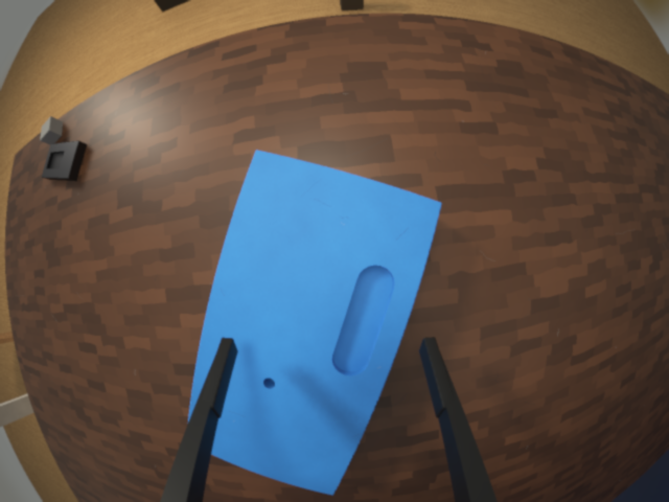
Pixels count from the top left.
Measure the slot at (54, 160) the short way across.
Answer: 1.8 cm.
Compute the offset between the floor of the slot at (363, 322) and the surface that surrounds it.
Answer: 0.6 cm.
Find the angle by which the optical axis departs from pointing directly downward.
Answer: 3 deg.
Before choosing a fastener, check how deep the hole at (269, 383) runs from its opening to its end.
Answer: 0.9 cm.
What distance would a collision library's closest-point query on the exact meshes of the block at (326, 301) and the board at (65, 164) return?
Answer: 19.2 cm.
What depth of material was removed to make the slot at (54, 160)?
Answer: 0.5 cm.
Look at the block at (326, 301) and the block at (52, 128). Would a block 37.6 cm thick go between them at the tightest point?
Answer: No.
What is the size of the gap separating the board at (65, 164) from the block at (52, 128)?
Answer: 1.1 cm.
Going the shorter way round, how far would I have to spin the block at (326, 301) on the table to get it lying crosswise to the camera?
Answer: 73 deg.
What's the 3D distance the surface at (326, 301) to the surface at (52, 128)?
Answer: 33.2 cm.
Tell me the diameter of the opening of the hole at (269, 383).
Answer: 0.7 cm.
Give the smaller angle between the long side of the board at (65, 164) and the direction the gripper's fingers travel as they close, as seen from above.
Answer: 10 deg.
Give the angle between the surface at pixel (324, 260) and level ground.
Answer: 0 deg.
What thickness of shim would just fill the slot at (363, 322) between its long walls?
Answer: 1.9 cm.
